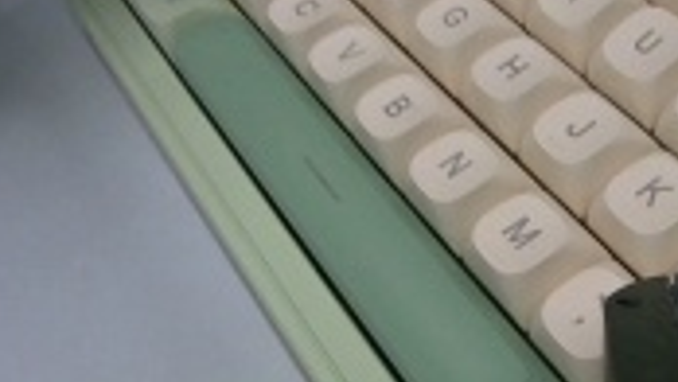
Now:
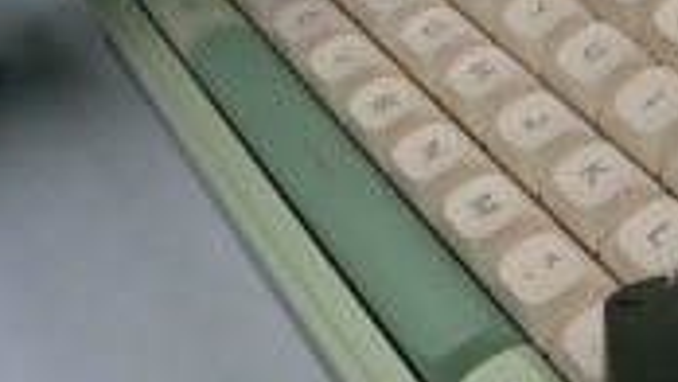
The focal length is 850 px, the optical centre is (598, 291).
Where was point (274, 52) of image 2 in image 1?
[271, 48]
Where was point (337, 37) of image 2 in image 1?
[341, 28]
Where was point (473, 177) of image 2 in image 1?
[507, 197]
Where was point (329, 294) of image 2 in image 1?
[336, 339]
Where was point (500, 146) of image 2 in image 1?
[538, 159]
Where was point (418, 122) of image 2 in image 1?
[439, 130]
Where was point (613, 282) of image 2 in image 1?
out of view
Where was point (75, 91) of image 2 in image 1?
[52, 91]
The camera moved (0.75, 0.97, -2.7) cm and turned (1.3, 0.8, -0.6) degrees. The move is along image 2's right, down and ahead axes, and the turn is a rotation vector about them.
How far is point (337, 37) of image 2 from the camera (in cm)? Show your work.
Same point in image 1: (341, 28)
Lens distortion: small
Corrected for the turn = (341, 28) rotated by (-1.3, -0.8, 0.6) degrees = (332, 45)
Disparity in y = 45 - 37 = 8 px, too small to triangulate
Estimated depth ≈ 19.2 cm
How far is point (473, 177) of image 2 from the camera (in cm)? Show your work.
Same point in image 1: (507, 197)
Lens distortion: small
Corrected for the turn = (507, 197) rotated by (-1.3, -0.8, 0.6) degrees = (496, 215)
Disparity in y = 215 - 177 = 38 px
Pixels from centre = 215 - 291 = -76 px
Depth = (focal length · move down - pixels from centre · move ahead) / disparity = (850 · 0.97 - (-76) · (-2.7)) / 38 = (824.5 - 205.2) / 38 = 619.3 / 38 = 16.3 cm
